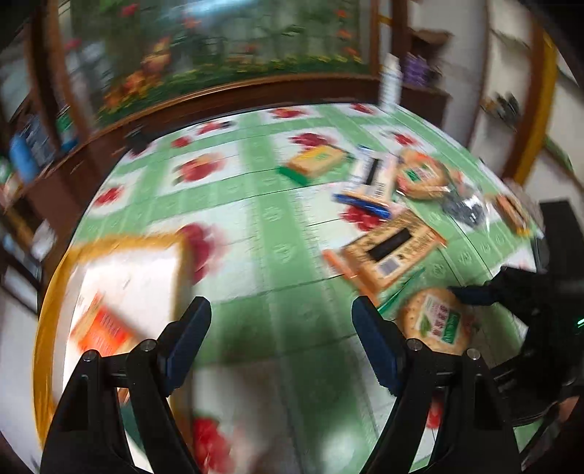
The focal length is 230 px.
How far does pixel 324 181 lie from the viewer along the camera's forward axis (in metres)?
0.29

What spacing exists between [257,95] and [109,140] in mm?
869

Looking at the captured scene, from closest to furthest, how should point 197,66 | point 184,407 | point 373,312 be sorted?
1. point 373,312
2. point 184,407
3. point 197,66

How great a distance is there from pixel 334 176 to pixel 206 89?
1049mm

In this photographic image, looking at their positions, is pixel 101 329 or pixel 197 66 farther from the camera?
pixel 197 66

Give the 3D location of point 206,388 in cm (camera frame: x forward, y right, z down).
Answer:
(14.1, -5.8, 11.7)

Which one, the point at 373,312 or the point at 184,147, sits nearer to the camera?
the point at 373,312

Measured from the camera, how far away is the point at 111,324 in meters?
0.15

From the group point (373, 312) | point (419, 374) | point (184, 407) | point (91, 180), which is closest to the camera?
point (419, 374)

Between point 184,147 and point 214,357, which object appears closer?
point 214,357

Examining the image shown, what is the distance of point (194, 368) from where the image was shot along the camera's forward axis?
0.15m

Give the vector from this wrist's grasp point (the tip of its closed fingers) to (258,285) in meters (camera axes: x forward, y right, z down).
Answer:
(0.070, -0.020, 0.008)

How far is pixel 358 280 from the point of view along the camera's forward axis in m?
0.19

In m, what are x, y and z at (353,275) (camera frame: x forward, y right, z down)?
(0.190, 0.065, 0.032)

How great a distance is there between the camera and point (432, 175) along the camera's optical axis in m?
0.24

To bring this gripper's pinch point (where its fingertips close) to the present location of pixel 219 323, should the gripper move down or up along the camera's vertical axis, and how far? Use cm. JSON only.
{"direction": "down", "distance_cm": 3.8}

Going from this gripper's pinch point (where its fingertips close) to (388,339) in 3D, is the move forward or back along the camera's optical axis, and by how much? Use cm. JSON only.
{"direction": "back", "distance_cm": 5.6}

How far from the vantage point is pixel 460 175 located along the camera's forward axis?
276 millimetres

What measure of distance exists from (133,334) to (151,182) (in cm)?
28.0

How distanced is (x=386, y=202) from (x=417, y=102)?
4.461 feet

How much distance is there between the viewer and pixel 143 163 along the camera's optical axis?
0.40 meters

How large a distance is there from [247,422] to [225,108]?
1243mm

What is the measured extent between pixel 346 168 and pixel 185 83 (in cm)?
110.1

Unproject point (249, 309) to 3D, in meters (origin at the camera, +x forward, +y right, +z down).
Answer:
(0.186, -0.027, 0.060)

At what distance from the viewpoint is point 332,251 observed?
0.22m

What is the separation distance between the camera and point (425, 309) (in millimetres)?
147

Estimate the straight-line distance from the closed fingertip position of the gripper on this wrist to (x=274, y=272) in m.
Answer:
0.08
